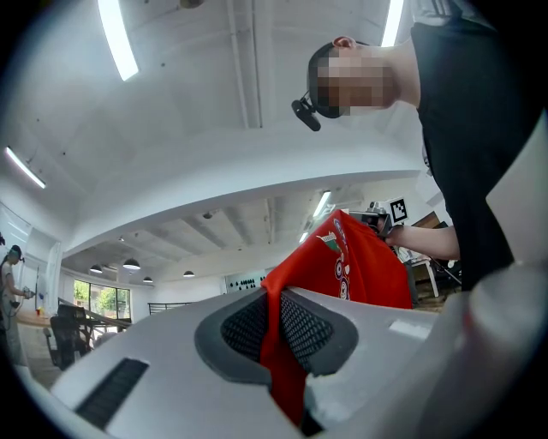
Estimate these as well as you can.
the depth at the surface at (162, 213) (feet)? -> Approximately 4.0 feet.
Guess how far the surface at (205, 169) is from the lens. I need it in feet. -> Approximately 4.9 feet.
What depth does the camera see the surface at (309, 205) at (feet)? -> Approximately 14.8 feet.
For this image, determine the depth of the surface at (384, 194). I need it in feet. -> Approximately 9.0 feet.
